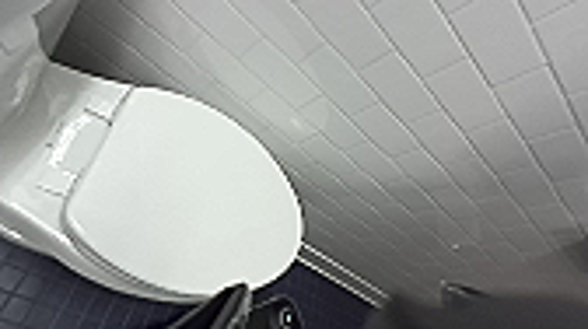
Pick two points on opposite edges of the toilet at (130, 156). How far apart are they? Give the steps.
Physical span ≈ 32.1 cm
Endpoints: (62, 261), (172, 94)
Span in pixels = √((172 − 62)² + (261 − 94)²) = 200 px
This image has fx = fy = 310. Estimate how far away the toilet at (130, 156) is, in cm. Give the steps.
Distance = focal length × physical span ÷ span in pixels = 310 × 32.1 ÷ 200 = 49.8 cm
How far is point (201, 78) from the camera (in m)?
0.65
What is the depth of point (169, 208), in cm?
51.6
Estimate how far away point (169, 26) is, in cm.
56.6
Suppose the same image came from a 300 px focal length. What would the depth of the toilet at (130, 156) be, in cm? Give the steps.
Distance = focal length × physical span ÷ span in pixels = 300 × 32.1 ÷ 200 = 48.1 cm
